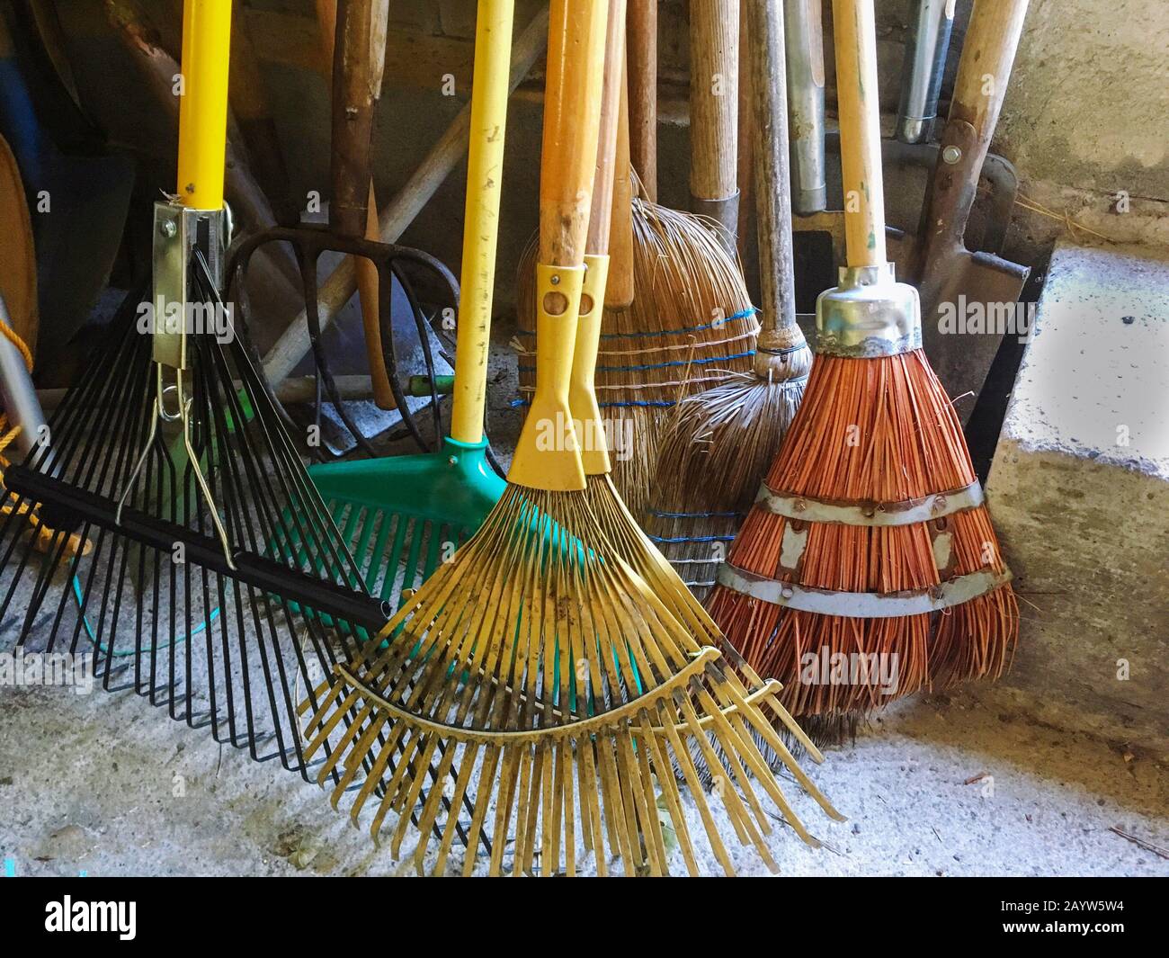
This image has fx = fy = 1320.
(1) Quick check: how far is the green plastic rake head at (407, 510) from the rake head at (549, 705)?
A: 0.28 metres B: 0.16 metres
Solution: A: 0.28 metres
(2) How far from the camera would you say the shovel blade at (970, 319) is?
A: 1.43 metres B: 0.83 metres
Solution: A: 1.43 metres
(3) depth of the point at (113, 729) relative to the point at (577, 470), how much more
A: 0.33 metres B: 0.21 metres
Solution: B: 0.21 metres
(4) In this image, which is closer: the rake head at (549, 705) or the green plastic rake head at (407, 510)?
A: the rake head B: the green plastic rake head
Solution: A: the rake head
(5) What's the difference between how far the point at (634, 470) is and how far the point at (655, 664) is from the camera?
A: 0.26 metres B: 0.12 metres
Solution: A: 0.26 metres
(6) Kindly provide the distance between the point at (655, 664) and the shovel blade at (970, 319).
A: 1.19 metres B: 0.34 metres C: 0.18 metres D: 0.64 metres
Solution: D: 0.64 metres
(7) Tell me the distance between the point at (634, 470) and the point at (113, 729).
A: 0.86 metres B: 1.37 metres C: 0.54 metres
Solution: C: 0.54 metres
